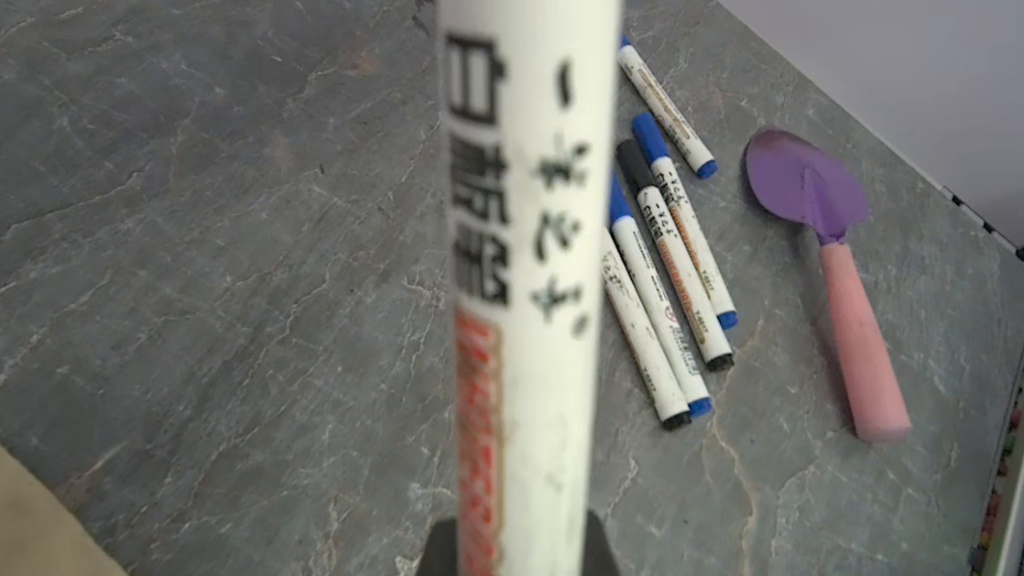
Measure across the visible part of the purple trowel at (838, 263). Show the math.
Real size ≈ 18.9 cm
Edges: (780, 130), (910, 426)
Size in the image = √((910 − 780)² + (426 − 130)²) = 323 px
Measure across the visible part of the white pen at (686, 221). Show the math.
Real size ≈ 13.3 cm
Edges: (639, 114), (733, 326)
Size in the image = √((733 − 639)² + (326 − 114)²) = 232 px
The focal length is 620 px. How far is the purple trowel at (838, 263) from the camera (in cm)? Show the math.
Depth = focal length × real size / size in the image = 620 × 18.9 / 323 = 36.3 cm
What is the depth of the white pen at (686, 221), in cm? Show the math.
Depth = focal length × real size / size in the image = 620 × 13.3 / 232 = 35.5 cm
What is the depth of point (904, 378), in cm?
35.9
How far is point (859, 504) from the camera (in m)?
0.306
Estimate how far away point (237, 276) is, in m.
0.275
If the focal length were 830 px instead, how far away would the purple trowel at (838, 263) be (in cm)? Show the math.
Depth = focal length × real size / size in the image = 830 × 18.9 / 323 = 48.6 cm
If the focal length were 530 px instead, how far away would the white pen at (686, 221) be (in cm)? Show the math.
Depth = focal length × real size / size in the image = 530 × 13.3 / 232 = 30.4 cm
